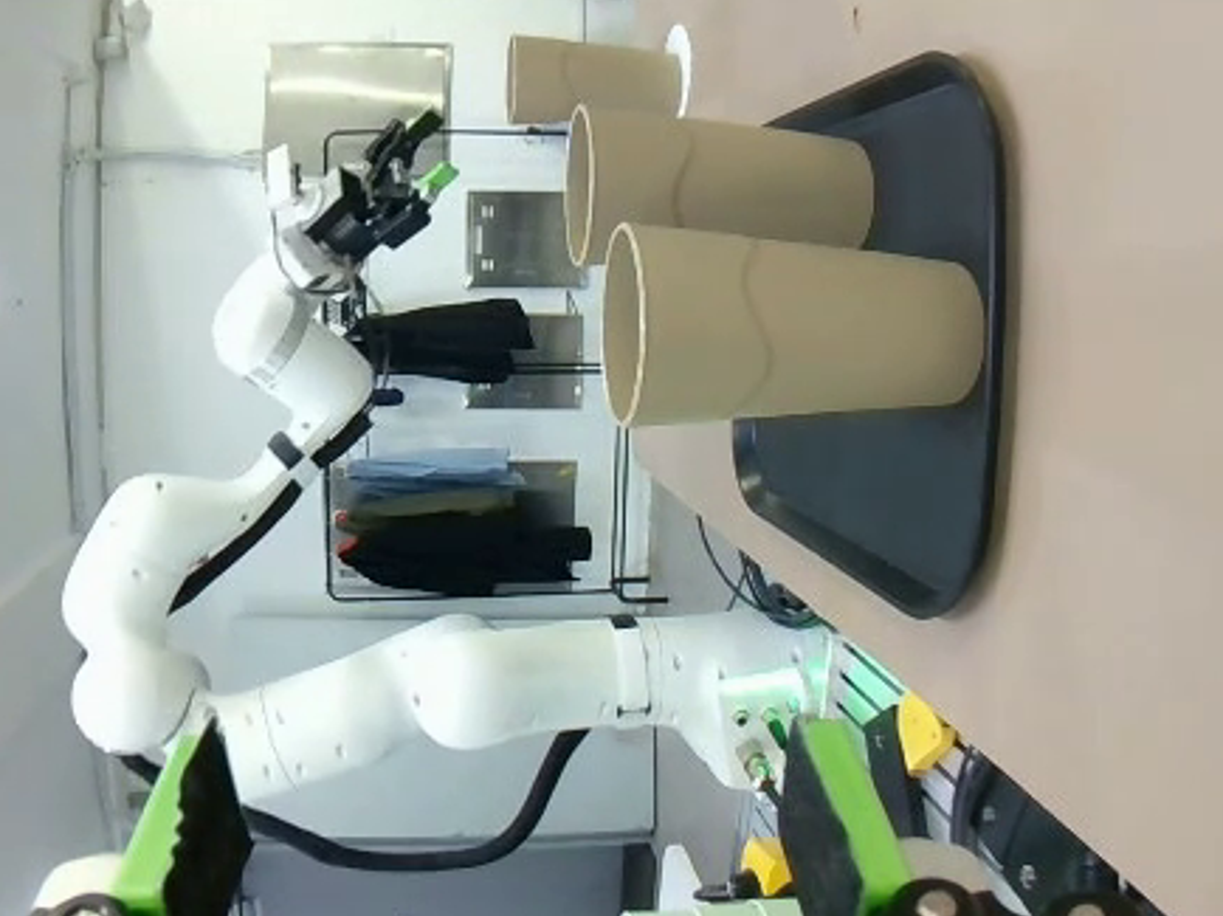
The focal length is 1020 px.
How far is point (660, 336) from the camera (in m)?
0.386
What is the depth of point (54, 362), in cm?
376.7
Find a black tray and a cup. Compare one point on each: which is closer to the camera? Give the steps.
Black tray: at (886, 494), depth ~ 50.7 cm
Cup: at (722, 325), depth ~ 38.8 cm
Compare the depths: 38.8 < 50.7
Closer: cup
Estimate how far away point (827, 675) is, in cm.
90.8
